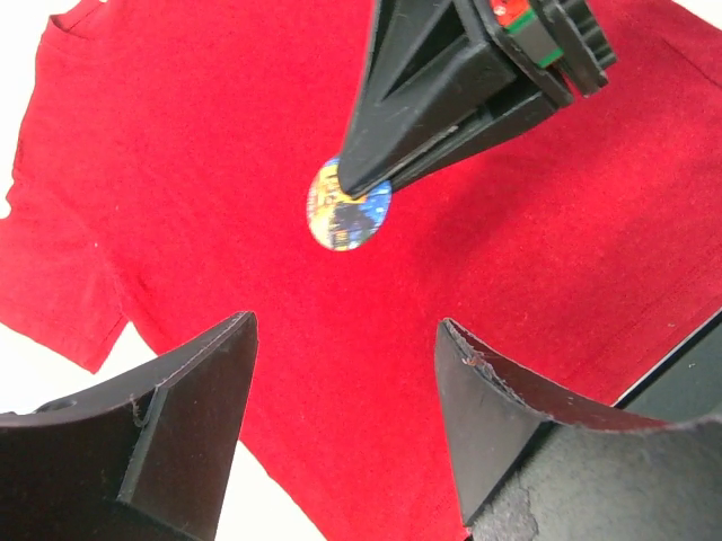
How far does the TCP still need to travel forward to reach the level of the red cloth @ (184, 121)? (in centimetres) 30.1 centimetres
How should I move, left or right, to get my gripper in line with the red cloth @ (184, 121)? left
